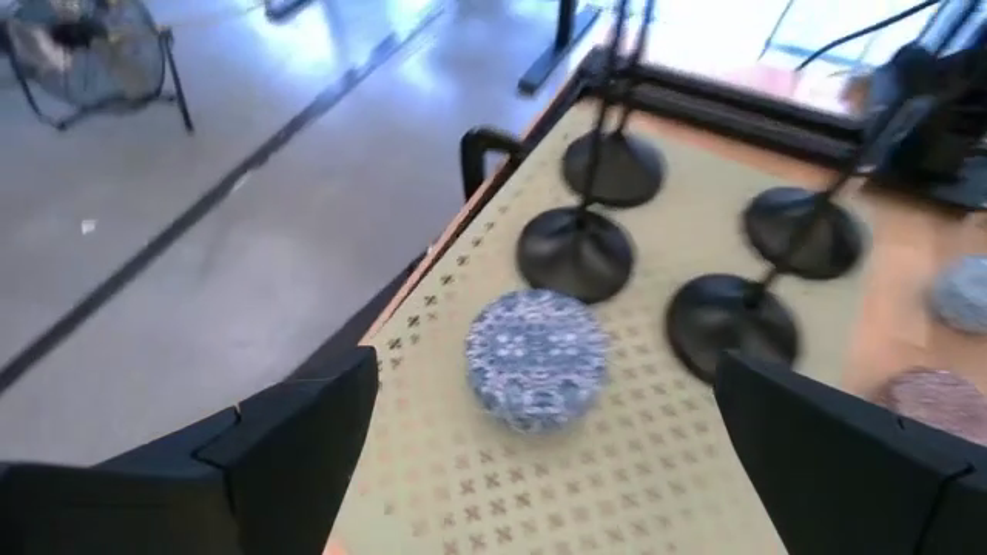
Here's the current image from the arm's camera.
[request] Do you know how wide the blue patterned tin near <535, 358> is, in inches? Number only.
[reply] 2
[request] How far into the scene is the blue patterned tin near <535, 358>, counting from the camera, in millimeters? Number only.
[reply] 216
